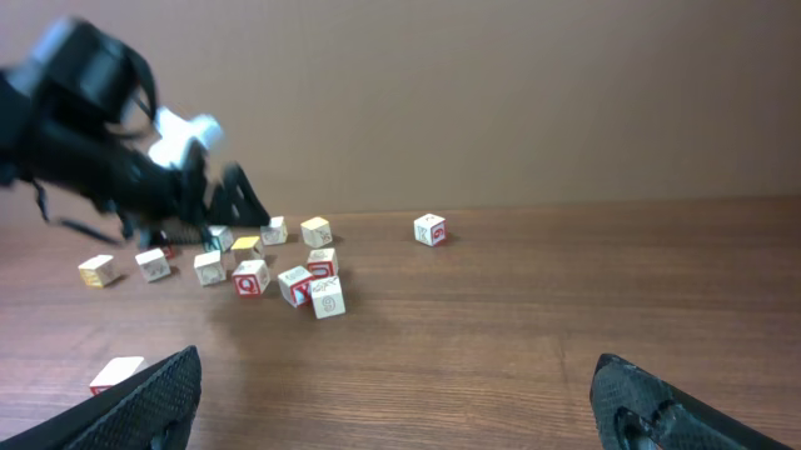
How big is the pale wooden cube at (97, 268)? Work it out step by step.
Real size ~ 4.0 cm
Endpoints: (92, 257), (104, 285)
Size in the image = sqrt((104 - 92)**2 + (285 - 257)**2) = 30 px
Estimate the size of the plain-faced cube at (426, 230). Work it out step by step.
Real size ~ 4.1 cm
Endpoints: (414, 230), (446, 230)
Size in the image = 446 - 414 = 32 px
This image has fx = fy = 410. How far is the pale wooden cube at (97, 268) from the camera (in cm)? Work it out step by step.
Depth = focal length * real size / size in the image = 410 * 4.0 / 30 = 54.7 cm
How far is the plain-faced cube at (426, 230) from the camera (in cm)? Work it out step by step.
Depth = focal length * real size / size in the image = 410 * 4.1 / 32 = 52.5 cm
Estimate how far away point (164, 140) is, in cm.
38.5
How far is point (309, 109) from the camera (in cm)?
59.7
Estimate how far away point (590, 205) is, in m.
0.59
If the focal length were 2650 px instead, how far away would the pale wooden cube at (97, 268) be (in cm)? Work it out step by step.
Depth = focal length * real size / size in the image = 2650 * 4.0 / 30 = 353.3 cm
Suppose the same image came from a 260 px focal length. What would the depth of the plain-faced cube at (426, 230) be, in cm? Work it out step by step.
Depth = focal length * real size / size in the image = 260 * 4.1 / 32 = 33.3 cm
